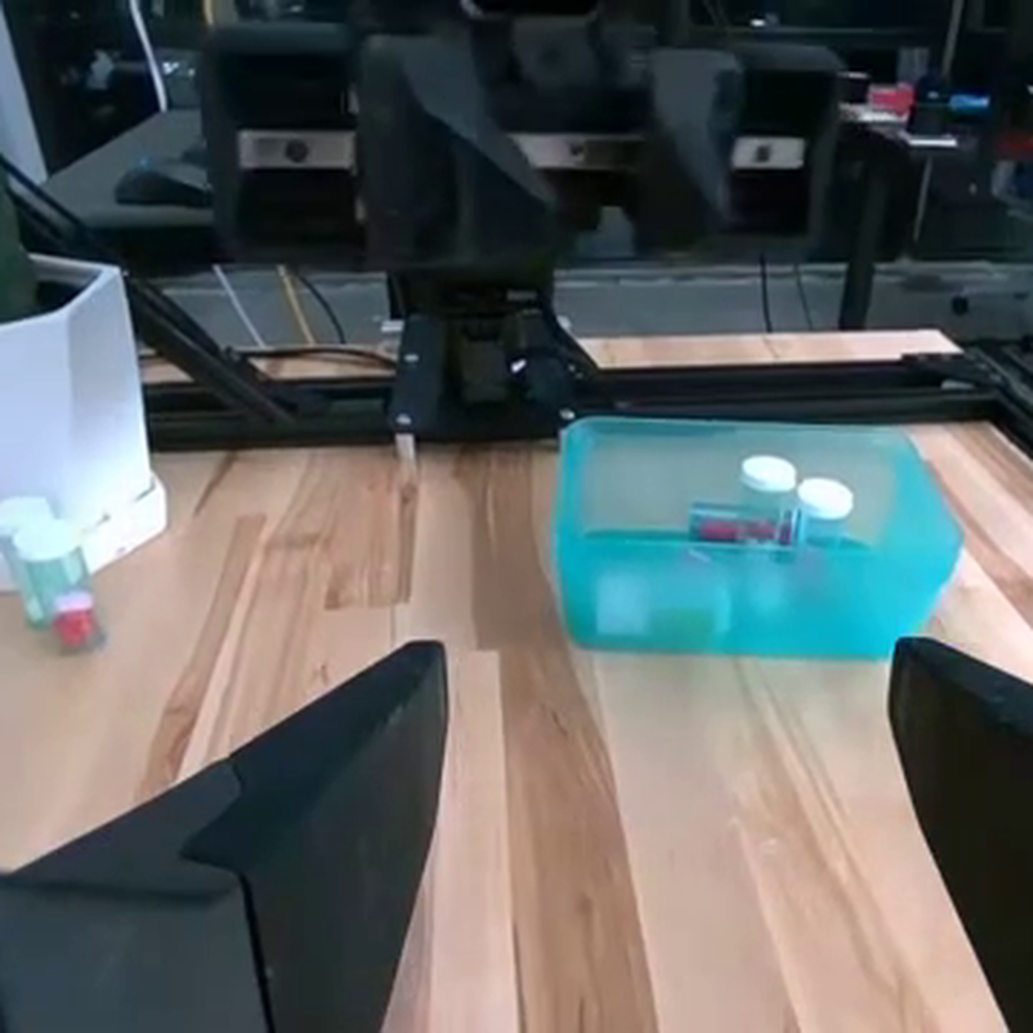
From the camera, how far is the bottle seen at column 47, row 546 in mm?
Answer: approx. 396 mm
Planning a pinch grasp on the teal bin: how wide is it in mm?
Answer: approx. 176 mm
Please determine how far apart the cap seen at column 824, row 497 and the teal bin seen at column 824, row 592 are. (Unit: mm)
Answer: approx. 50 mm
